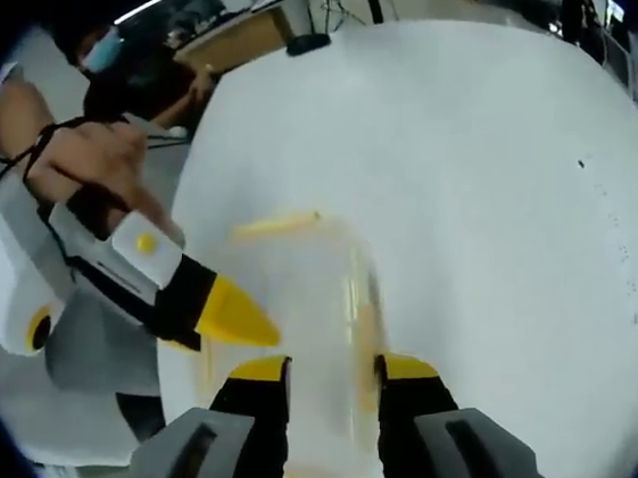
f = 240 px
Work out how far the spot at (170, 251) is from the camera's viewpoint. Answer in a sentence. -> The distance from the camera to the spot at (170, 251) is 8 cm.
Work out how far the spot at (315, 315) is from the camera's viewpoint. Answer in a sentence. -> The distance from the camera to the spot at (315, 315) is 20 cm.
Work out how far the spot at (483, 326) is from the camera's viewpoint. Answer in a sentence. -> The distance from the camera to the spot at (483, 326) is 15 cm.
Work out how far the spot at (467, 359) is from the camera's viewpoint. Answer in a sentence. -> The distance from the camera to the spot at (467, 359) is 15 cm.
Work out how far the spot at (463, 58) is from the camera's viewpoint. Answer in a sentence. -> The distance from the camera to the spot at (463, 58) is 27 cm.
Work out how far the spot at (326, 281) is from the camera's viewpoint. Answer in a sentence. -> The distance from the camera to the spot at (326, 281) is 21 cm.
